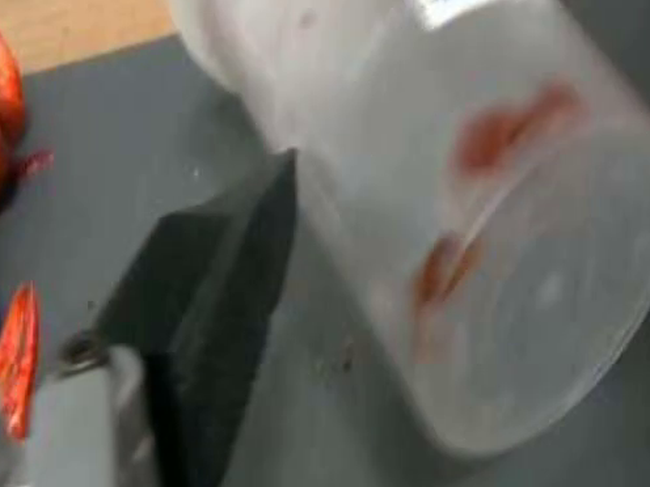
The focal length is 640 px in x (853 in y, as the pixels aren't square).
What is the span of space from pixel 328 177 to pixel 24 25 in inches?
12.05

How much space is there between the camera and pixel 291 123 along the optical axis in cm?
14.9

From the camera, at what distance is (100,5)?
1.195 ft

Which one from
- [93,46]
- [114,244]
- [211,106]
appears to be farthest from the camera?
[93,46]

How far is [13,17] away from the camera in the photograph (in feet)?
1.30

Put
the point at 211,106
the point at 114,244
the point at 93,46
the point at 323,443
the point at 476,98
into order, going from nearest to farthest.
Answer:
the point at 476,98 → the point at 323,443 → the point at 114,244 → the point at 211,106 → the point at 93,46

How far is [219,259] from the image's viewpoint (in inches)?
4.31

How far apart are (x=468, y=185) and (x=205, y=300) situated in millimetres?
43

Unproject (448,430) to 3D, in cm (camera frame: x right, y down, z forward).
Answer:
(2.3, 2.6, 11.8)

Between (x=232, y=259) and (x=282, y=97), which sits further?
(x=282, y=97)

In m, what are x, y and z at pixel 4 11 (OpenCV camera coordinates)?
(-0.188, -0.105, 0.408)

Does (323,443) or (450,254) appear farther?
(323,443)

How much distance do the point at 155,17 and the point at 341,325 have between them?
0.22 metres

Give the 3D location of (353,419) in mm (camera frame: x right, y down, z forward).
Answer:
(7, 29, 142)

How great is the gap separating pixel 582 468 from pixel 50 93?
266mm

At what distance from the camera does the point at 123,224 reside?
22.0cm

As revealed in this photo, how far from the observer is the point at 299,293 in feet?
0.56

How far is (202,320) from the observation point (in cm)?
10.0

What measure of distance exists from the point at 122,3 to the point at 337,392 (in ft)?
0.88

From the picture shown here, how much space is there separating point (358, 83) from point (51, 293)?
124 mm

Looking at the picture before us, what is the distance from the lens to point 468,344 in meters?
0.11

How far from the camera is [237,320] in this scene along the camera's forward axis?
112 mm

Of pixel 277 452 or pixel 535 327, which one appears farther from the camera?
pixel 277 452
